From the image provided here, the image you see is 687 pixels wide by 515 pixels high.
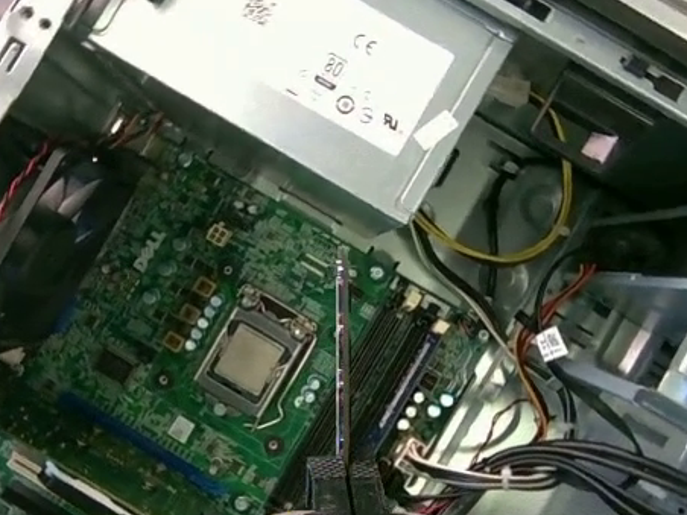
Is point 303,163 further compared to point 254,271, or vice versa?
point 254,271

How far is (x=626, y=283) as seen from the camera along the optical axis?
294 millimetres

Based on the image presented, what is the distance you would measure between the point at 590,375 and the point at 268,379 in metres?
0.17

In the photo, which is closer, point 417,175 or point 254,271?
point 417,175

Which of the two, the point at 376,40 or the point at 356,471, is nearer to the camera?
the point at 356,471

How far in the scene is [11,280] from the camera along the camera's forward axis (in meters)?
0.24

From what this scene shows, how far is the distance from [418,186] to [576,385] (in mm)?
137

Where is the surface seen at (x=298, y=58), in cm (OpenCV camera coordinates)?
(-1.6, -7.1, 21.4)

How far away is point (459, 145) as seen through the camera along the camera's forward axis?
1.218 feet

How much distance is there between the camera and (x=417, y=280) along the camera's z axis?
36.4cm

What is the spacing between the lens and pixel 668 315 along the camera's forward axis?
30.4cm

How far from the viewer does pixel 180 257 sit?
13.81 inches

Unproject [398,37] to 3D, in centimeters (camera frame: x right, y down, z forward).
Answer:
(2.0, -7.9, 21.6)

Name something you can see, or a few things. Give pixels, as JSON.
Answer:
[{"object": "ram", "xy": [344, 360]}]

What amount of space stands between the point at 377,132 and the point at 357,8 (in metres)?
0.05

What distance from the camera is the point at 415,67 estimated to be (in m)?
0.22

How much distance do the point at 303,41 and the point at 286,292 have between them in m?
0.17

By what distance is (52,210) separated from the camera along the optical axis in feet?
0.80
